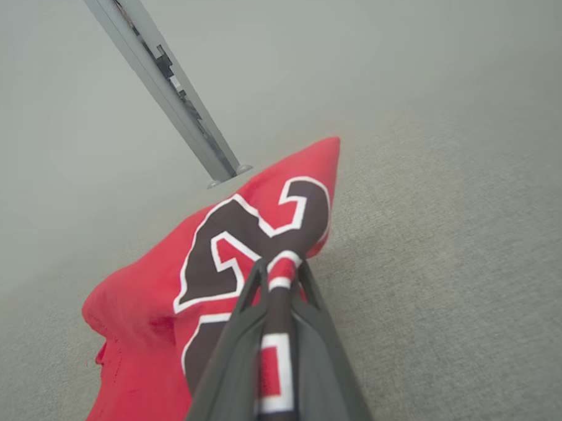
Tell me the distance from the viewpoint to point (222, 93). Answer in a sentence. Answer: By my estimate, point (222, 93) is 23.0 inches from the camera.
Determine whether point (391, 109) is positioned farther from the camera than point (113, 65). Answer: no
How far is point (138, 7) from me, looking through this camera? Answer in a sentence. Answer: Point (138, 7) is at a depth of 19.6 inches.
Guess how far point (554, 103) is from the lens. Answer in a sentence. Answer: The camera is separated from point (554, 103) by 9.3 inches.
Depth to point (171, 75), please. Answer in a sentence. Answer: Point (171, 75) sits 22.1 inches from the camera.
